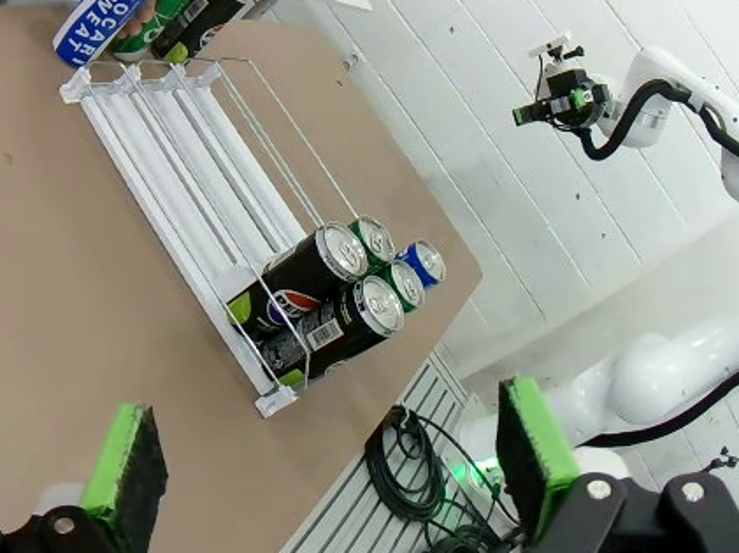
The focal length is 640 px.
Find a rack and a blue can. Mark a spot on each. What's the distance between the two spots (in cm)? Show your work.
Rack: pixel (206, 195), depth ≈ 67.0 cm
Blue can: pixel (425, 260), depth ≈ 67.0 cm
Difference in the image plane ≈ 24.4 cm
Depth difference = 67.0 - 67.0 = 0.0 cm
Total distance = √(difference in the image plane² + depth difference²) = √(24.4² + 0.0²) = 24.4 cm
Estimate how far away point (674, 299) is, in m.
1.910
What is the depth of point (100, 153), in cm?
58.8
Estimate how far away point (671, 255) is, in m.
1.899
